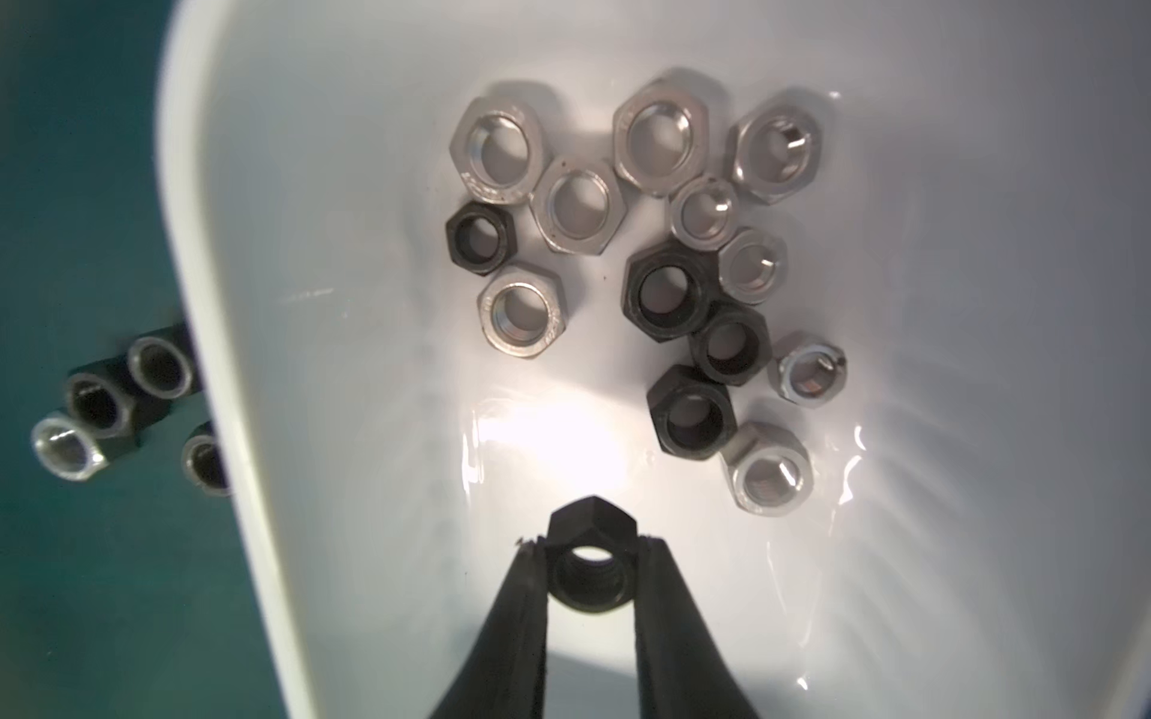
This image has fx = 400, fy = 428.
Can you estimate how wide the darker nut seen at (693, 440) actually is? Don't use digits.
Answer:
Two centimetres
